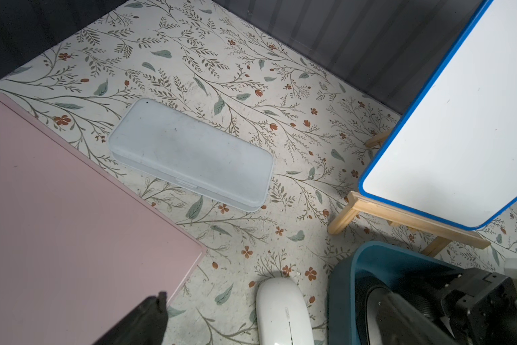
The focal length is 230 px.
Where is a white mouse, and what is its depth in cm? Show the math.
Location: (286, 337)
Edges: (258, 333), (311, 327)
Size in the image = sqrt((311 - 258)^2 + (333 - 327)^2) = 53 px
Physical size ≈ 5.8 cm
Distance = focal length * physical size / size in the image = 230 * 5.8 / 53 = 25.2 cm
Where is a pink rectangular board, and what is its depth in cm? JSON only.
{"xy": [62, 249], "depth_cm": 22.6}
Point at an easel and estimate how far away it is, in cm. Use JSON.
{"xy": [398, 217], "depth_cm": 29.0}
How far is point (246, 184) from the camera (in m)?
0.300
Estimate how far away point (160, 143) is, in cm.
28.2
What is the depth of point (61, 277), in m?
0.216
